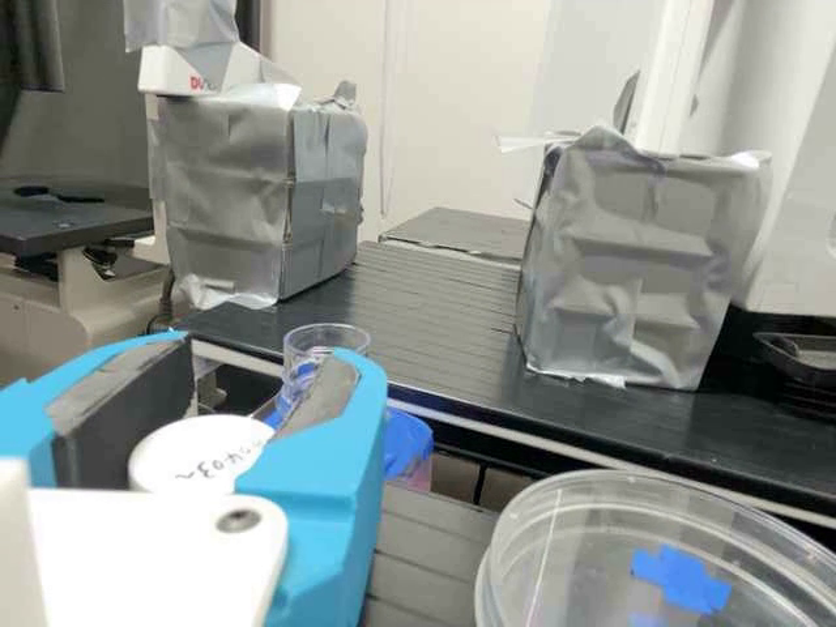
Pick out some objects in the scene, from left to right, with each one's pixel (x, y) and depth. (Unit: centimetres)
1. gray wrapped box: [261, 197], 33.0 cm
2. clear plastic petri dish: [592, 547], 15.3 cm
3. gray wrapped box: [634, 261], 27.4 cm
4. white plastic device: [779, 73], 27.8 cm
5. black plastic tray: [810, 359], 27.9 cm

